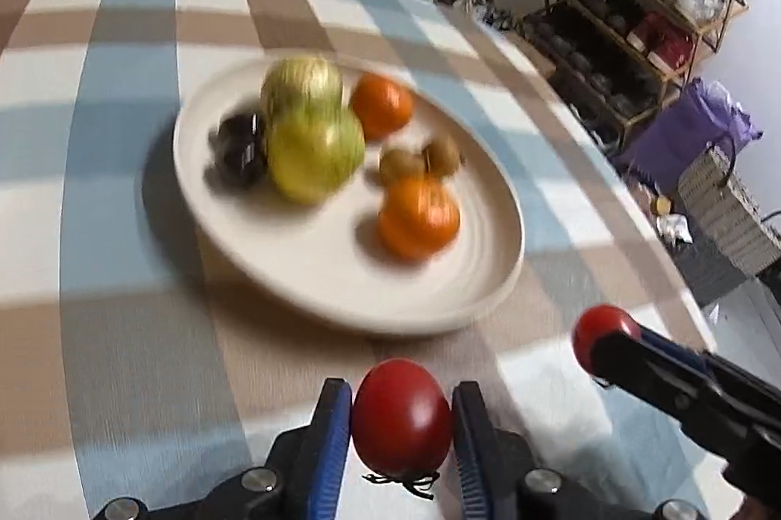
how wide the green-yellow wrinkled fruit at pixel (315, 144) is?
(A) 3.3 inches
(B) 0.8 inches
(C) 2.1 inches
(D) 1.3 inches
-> (C)
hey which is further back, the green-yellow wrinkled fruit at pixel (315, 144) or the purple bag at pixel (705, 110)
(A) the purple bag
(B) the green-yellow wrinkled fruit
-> (A)
